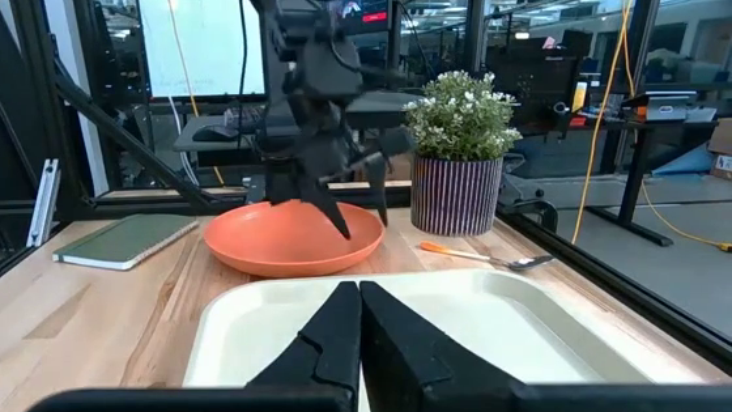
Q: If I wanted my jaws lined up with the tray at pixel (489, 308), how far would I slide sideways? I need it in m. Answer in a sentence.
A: The horizontal offset in the image from the tool tip to the tray at pixel (489, 308) is 0.179 metres to the right.
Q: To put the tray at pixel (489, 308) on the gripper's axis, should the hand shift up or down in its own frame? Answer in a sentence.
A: In the gripper's frame, the vertical direction toward the tray at pixel (489, 308) is down.
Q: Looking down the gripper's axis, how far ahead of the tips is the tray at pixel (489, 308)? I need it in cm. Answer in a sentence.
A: The fingertips would draw even with the tray at pixel (489, 308) after a forward move of 31.6 centimetres.
